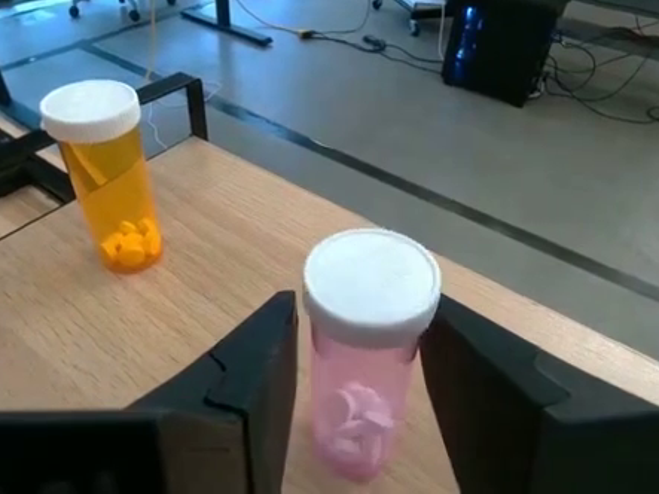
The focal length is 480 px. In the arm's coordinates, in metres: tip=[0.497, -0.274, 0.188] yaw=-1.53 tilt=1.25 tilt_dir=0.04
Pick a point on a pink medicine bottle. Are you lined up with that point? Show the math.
Pink medicine bottle: at (371, 271)
Going straight down, the gripper lands at: (365, 307)
Error right in the image ~ 0.000 m
Error up in the image ~ -0.008 m, after correcting for the viewing angle (in raw pixels, the point is above the landing spot)
Image right, in the arm's axes = (cos(yaw), sin(yaw)) = (cos(-1.53), sin(-1.53)) = (0.041, -0.999)
Image up, in the arm's axes = (-sin(yaw), cos(yaw)) = (0.999, 0.041)
Move = error right * image right + error up * image up = 0.000 * (0.041, -0.999) + (-0.008) * (0.999, 0.041) = (-0.008, 0.000) m
Target = tip + move = (0.497, -0.274) + (-0.008, 0.000) = (0.489, -0.274) m
Length of the move = sqrt((-0.008)**2 + 0.000**2) = 0.008 m
Lined up (within 0.02 m)? 0.008 < 0.02, so yes
